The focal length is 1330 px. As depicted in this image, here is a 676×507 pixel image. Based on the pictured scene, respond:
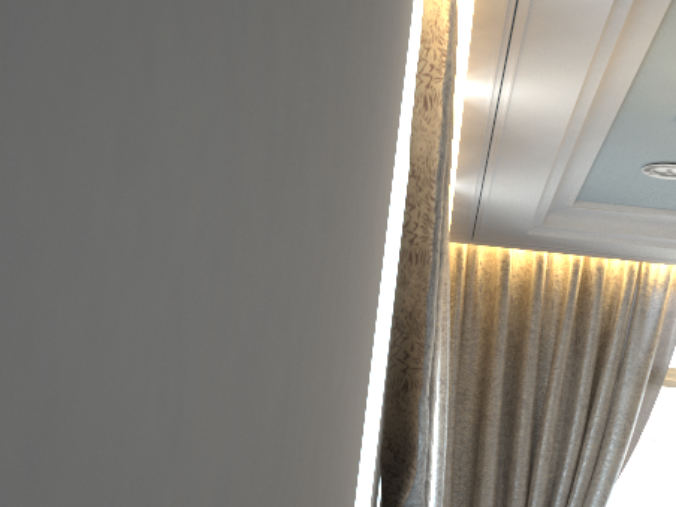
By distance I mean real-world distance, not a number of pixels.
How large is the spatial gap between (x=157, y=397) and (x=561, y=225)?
1087 centimetres

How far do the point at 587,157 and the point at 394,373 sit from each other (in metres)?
4.36

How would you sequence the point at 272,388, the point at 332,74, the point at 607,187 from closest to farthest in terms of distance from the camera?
the point at 272,388 → the point at 332,74 → the point at 607,187

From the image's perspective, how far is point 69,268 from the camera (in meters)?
0.78

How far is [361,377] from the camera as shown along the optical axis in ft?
13.2

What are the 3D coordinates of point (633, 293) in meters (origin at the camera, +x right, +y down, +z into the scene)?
(2.73, 0.38, 12.37)

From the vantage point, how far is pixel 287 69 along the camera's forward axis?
1.64 m

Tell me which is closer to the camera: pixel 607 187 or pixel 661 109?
pixel 661 109

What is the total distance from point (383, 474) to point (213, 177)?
5246 mm

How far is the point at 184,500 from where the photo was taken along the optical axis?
123 cm

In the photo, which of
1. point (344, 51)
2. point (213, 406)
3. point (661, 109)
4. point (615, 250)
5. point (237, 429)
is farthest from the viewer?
point (615, 250)

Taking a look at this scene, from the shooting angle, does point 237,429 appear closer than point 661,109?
Yes

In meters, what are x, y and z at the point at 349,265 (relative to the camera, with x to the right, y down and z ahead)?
(0.03, 0.03, 3.02)

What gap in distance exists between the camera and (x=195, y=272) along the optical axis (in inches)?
46.1

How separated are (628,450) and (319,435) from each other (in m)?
9.98

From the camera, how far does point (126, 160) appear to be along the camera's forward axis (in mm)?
885

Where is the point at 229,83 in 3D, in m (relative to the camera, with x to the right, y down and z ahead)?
(-0.10, -0.16, 1.24)

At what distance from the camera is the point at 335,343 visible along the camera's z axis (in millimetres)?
2870

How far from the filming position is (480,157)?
9.60 metres

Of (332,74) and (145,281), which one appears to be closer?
(145,281)

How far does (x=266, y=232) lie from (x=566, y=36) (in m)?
5.82

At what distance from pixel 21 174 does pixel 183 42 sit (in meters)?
0.37

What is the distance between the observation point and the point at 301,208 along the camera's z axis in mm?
1944
